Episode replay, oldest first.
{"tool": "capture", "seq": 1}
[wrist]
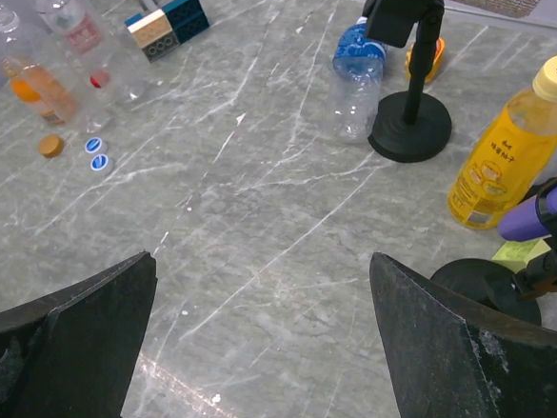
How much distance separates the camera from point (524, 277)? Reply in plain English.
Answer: That's 27.0 centimetres.
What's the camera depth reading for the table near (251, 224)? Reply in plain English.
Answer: That's 49.4 centimetres.
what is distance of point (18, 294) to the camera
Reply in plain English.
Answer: 51.7 centimetres.
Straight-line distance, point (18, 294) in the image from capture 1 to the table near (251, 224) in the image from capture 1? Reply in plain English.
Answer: Just about 34.5 centimetres.
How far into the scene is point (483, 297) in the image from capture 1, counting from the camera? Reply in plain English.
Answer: It's about 38.1 centimetres away.
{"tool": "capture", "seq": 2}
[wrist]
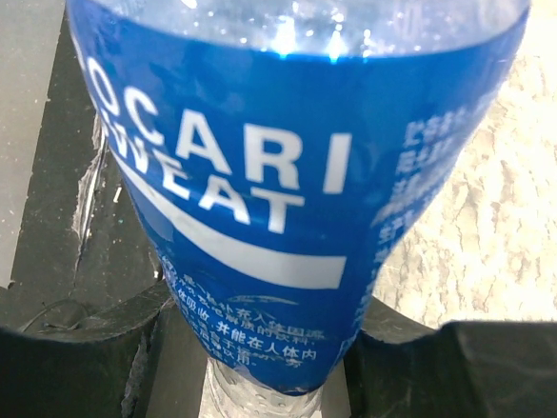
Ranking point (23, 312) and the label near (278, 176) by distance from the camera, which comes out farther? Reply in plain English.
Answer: It's point (23, 312).
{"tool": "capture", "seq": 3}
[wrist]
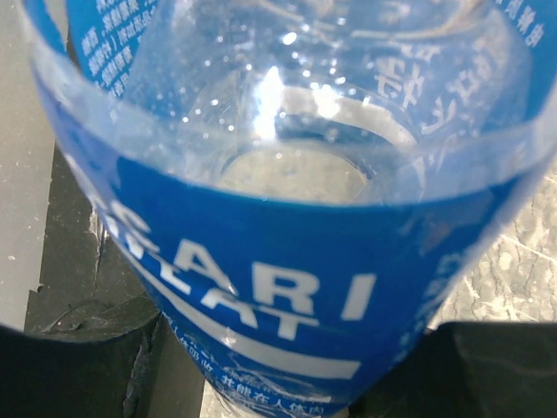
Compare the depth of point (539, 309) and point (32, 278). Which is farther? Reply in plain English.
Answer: Point (32, 278) sits farther back.
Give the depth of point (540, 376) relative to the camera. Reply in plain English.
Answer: Its depth is about 3.1 centimetres.
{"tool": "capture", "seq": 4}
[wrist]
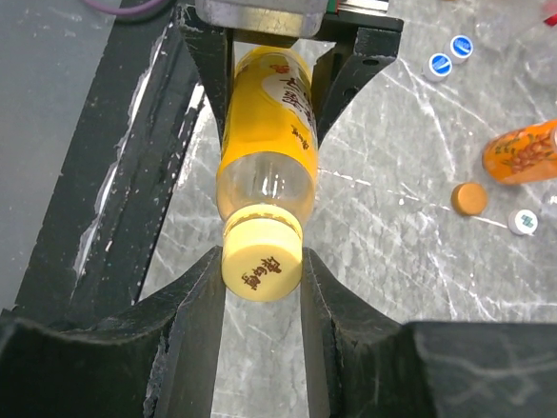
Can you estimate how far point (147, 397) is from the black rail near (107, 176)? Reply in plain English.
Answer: Estimated: 37.8 centimetres.
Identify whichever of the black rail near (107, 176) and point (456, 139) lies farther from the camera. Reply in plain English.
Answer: Point (456, 139) is more distant.
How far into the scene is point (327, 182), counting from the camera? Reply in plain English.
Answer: The camera is 43.3 centimetres from point (327, 182).
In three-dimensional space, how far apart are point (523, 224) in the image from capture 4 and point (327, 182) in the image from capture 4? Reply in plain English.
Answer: Best guess: 24.3 centimetres.
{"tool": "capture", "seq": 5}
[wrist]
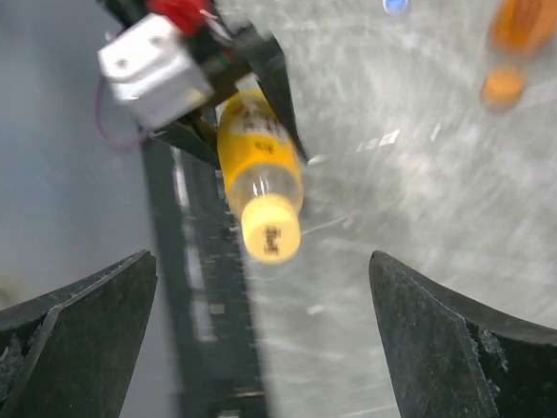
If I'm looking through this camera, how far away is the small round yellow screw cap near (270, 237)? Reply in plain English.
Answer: About 18.9 centimetres.
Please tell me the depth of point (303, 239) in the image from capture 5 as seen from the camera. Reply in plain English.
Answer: About 45.0 centimetres from the camera.
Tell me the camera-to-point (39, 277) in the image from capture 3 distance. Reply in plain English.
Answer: Point (39, 277) in the image from capture 3 sits about 29.0 centimetres away.
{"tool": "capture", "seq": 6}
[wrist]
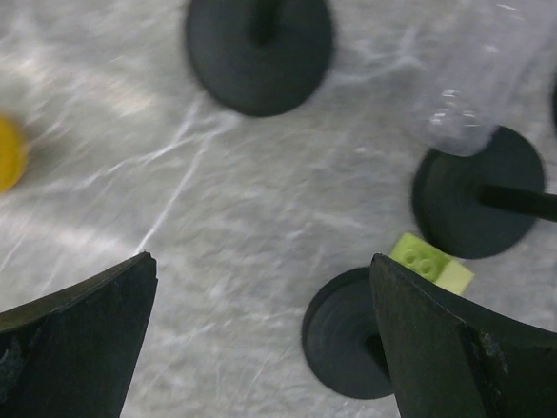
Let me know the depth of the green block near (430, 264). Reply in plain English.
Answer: Roughly 28.1 centimetres.
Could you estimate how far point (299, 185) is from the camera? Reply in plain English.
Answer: 29.3 centimetres.
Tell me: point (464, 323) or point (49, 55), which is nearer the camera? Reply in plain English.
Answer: Point (464, 323), I think.
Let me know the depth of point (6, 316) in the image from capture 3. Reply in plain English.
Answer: Approximately 29.8 centimetres.
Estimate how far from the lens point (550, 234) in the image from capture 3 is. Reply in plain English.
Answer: 21.1 centimetres.
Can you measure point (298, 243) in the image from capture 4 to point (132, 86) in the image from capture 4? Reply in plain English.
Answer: About 36.0 centimetres.
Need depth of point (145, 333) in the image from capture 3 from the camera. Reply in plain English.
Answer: The camera is 7.0 centimetres from point (145, 333) in the image from capture 3.
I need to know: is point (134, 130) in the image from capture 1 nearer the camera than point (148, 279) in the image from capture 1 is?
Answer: No.
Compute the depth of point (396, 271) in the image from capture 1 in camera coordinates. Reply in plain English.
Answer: Somewhere near 11.7 centimetres.
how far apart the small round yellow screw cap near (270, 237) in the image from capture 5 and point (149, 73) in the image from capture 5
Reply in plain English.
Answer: About 9.8 centimetres, straight-line.
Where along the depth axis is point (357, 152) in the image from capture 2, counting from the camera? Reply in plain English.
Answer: 4.5 centimetres.
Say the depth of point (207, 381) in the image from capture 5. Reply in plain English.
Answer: 44.6 centimetres or so.
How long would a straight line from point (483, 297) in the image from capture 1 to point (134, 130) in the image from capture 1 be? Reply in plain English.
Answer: The distance is about 54.2 centimetres.
